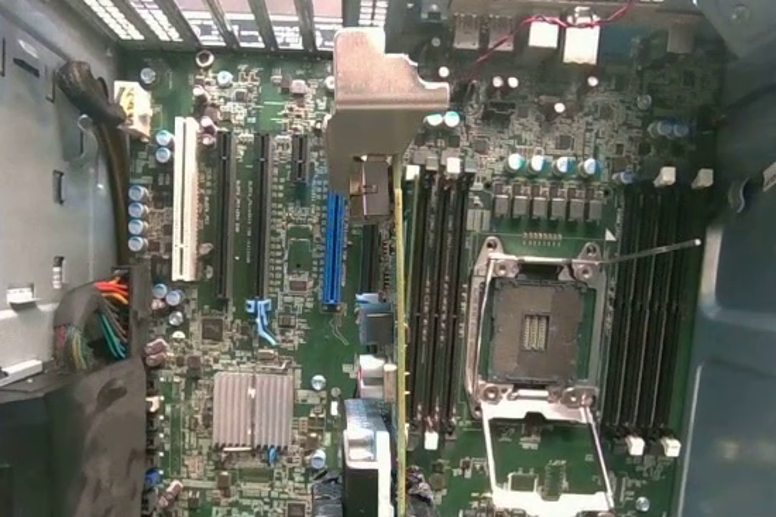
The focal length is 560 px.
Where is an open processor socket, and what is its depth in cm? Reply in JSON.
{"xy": [526, 327], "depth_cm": 31.3}
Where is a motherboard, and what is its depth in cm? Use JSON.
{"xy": [260, 349], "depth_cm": 31.6}
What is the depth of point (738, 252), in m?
0.287
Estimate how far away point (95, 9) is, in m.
0.250
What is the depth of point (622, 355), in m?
0.314
